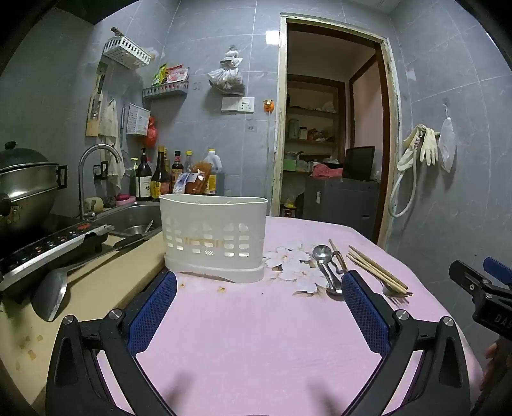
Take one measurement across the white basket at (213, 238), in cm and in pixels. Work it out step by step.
True size ≈ 14.2 cm
Edges: (210, 276), (214, 195)
Size in the image = √((214 - 210)² + (276 - 195)²) = 81 px
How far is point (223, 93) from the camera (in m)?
0.895
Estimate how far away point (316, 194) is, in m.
1.525
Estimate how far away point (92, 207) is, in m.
0.551
